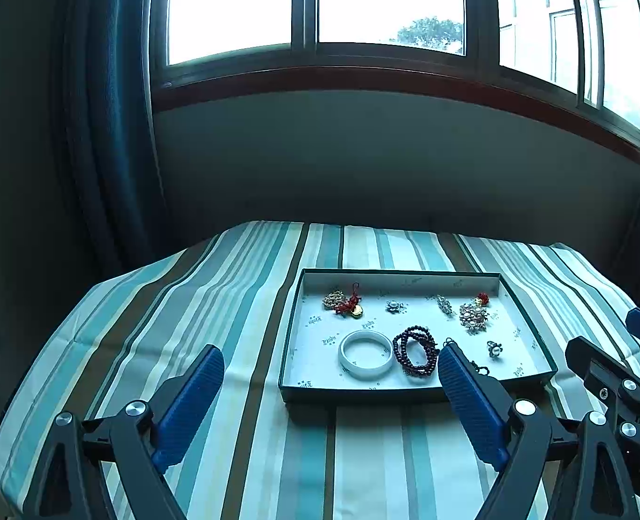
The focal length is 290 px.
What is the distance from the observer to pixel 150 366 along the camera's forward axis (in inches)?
12.25

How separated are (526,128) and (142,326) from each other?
1.098m

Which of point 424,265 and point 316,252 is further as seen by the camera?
point 316,252

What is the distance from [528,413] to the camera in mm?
58

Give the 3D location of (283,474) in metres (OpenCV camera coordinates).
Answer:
(-0.036, 0.197, 0.211)

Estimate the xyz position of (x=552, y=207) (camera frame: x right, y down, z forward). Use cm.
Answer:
(83.5, -20.0, 78.2)

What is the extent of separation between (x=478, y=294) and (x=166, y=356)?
0.474 metres

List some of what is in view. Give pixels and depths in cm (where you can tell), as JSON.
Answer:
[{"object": "pearl cluster brooch", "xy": [473, 318], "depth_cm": 37.2}, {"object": "white bangle", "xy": [365, 354]}, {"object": "small ring", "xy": [494, 349]}, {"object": "red-and-gold charm", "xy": [348, 302], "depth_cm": 40.5}, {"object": "shallow dark-rimmed tray", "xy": [290, 345], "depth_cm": 32.7}, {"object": "dark bead bracelet", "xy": [416, 350]}]

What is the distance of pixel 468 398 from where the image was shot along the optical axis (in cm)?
7.9

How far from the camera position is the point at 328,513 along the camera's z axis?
0.177 meters

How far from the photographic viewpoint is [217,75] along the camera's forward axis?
2.332 feet

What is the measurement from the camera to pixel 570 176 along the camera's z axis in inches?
27.92

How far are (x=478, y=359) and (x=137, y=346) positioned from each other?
465mm

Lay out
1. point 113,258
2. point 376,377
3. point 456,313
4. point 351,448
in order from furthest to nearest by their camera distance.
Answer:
point 113,258 > point 456,313 > point 376,377 > point 351,448

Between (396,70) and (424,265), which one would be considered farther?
(396,70)

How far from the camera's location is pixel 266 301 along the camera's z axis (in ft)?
1.408

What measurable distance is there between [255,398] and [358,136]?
72.4 cm

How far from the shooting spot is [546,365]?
0.860ft
